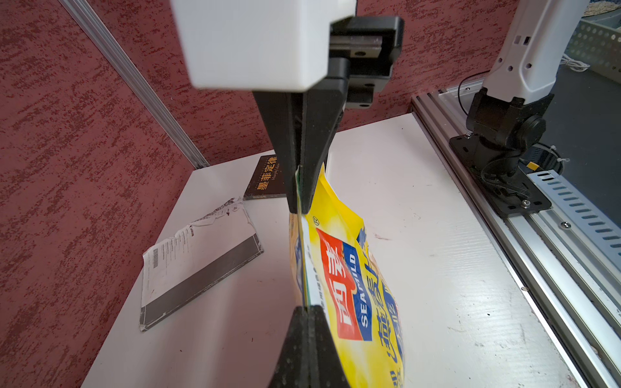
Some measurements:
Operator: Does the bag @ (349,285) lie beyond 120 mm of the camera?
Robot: Yes.
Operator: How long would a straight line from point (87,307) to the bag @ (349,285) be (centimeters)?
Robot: 54.5 cm.
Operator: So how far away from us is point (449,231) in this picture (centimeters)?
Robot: 36.6 cm.
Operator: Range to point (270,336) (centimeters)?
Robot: 34.0 cm.
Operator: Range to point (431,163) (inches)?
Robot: 18.3 in.
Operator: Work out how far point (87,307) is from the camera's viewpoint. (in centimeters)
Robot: 42.0 cm.
